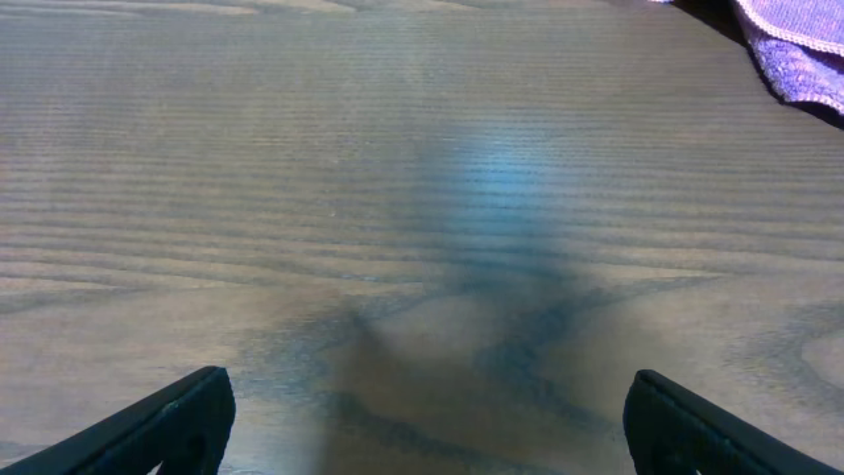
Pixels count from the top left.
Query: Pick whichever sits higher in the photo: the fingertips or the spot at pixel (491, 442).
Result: the fingertips
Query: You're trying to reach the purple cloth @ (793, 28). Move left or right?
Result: right
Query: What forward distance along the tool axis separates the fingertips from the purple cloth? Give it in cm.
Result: 18.4
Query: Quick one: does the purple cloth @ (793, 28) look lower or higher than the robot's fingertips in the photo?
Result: higher
